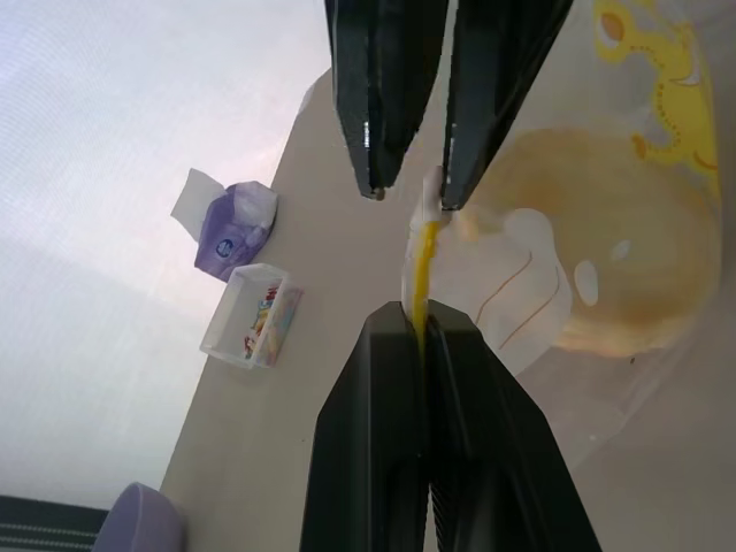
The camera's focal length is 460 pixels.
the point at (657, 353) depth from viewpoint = 14.7 cm.
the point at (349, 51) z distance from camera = 7.6 cm.
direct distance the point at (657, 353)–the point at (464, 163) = 11.1 cm.
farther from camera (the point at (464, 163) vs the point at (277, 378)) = The point at (277, 378).
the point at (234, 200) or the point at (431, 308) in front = The point at (431, 308).
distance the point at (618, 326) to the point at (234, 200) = 61.2 cm.
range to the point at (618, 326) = 14.9 cm.
